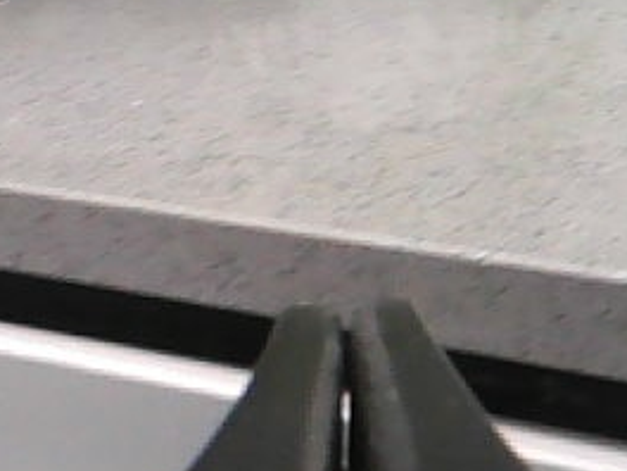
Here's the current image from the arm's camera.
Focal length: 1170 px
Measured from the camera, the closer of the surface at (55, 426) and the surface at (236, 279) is the surface at (236, 279).
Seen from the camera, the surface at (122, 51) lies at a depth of 585 millimetres.
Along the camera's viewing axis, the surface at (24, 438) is 508 millimetres out.
